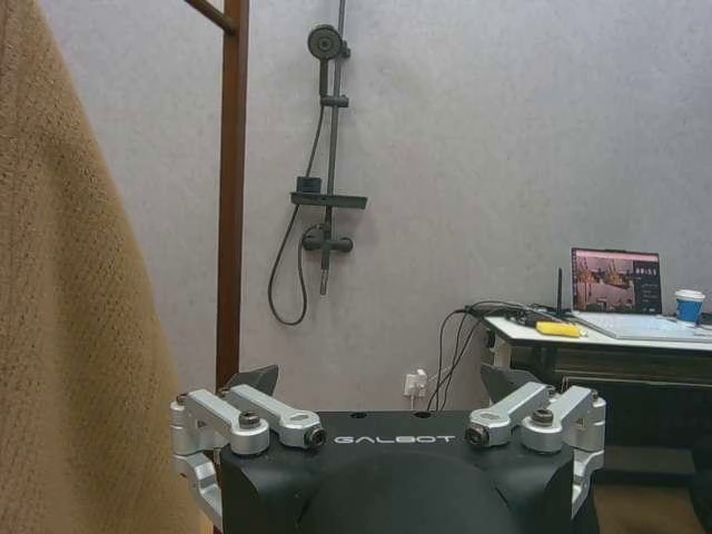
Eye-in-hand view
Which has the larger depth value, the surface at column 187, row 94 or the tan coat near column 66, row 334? The surface at column 187, row 94
